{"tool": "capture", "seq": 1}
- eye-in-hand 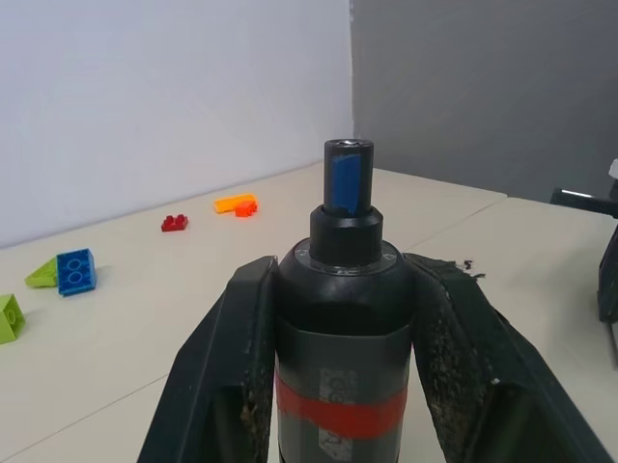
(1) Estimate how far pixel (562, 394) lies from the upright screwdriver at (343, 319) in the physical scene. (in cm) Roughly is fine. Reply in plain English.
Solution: Approximately 4 cm.
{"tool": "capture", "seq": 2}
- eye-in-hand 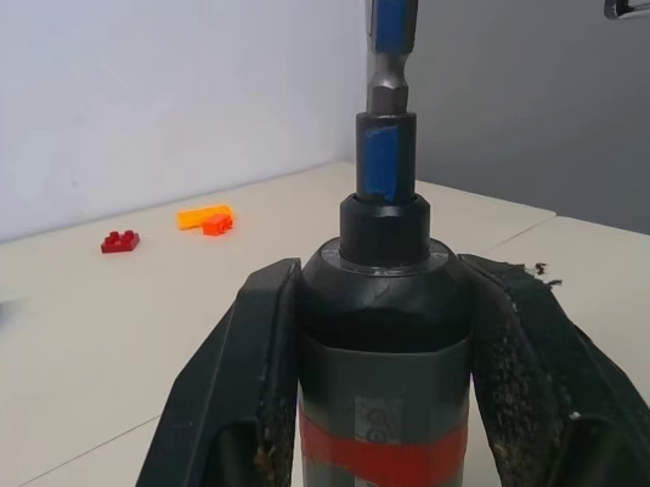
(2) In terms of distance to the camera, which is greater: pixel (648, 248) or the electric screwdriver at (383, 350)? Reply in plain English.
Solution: Pixel (648, 248) is more distant.
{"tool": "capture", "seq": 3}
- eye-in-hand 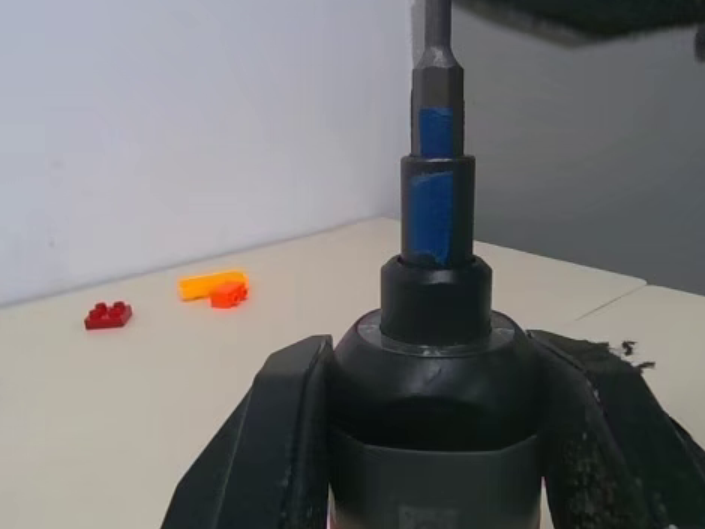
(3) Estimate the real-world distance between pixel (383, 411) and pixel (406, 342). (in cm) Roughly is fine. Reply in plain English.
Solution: ~1 cm
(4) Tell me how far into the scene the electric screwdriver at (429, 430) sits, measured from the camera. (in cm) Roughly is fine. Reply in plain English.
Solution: 7 cm or so.
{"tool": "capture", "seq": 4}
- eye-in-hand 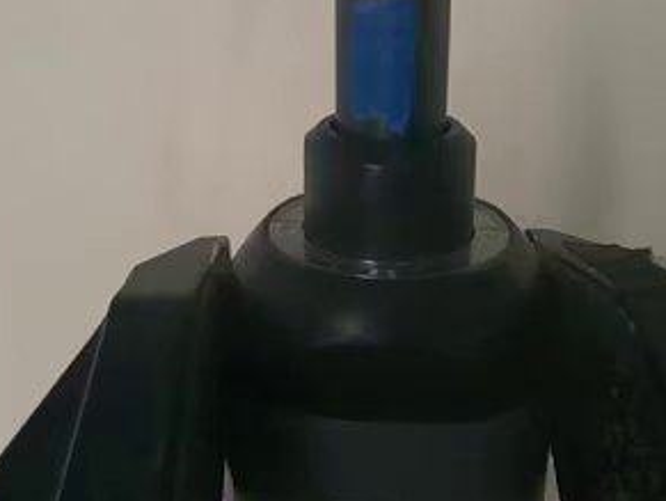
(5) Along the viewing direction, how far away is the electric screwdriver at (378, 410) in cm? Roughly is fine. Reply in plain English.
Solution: Around 8 cm.
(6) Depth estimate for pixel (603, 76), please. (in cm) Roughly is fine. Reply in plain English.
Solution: It's roughly 18 cm from the lens.
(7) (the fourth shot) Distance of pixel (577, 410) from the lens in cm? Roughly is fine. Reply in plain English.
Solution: Looks like 8 cm.
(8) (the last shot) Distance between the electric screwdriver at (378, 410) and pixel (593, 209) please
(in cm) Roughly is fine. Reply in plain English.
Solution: roughly 11 cm
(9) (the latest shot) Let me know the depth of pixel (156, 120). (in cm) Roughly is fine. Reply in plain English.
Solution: 27 cm or so.
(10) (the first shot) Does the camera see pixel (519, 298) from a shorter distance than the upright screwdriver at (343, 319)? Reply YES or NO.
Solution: NO
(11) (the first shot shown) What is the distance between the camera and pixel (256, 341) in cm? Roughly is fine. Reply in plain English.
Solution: Roughly 7 cm from the viewpoint.
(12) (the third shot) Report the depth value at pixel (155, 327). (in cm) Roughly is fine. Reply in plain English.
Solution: I'd estimate 51 cm.
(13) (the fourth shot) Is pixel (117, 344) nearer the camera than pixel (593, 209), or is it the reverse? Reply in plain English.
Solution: Pixel (117, 344), I think.
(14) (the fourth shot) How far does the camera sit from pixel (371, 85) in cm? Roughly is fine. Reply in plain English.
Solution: Its depth is about 8 cm.
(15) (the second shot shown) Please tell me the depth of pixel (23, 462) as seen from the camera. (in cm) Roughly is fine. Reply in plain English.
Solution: I'd say 25 cm.
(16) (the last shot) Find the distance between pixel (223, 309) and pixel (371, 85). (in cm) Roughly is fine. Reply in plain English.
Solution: 3 cm
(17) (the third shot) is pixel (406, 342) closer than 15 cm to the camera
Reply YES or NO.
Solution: YES
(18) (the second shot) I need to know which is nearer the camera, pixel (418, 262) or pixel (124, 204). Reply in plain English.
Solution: Pixel (418, 262), I think.
